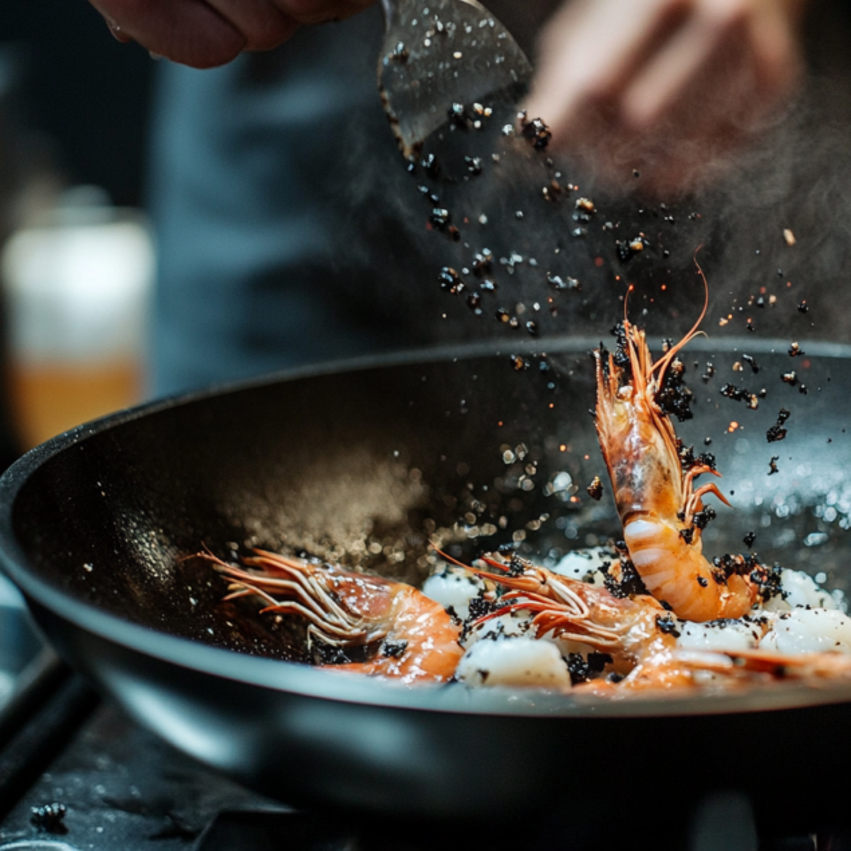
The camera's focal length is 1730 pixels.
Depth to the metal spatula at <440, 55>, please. 46.9 centimeters
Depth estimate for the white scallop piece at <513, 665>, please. 40.1 centimeters
